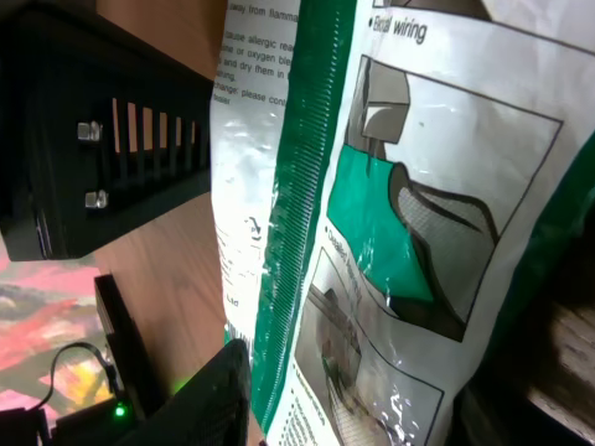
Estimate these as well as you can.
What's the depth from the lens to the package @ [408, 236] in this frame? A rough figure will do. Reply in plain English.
Around 3 inches.

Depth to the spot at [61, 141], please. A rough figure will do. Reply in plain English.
4 inches from the camera.

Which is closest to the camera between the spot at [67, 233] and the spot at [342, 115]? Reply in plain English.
The spot at [342, 115] is closer.

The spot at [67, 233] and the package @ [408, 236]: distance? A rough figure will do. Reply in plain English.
approx 4 inches

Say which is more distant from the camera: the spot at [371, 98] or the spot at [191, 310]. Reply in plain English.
That would be the spot at [191, 310].

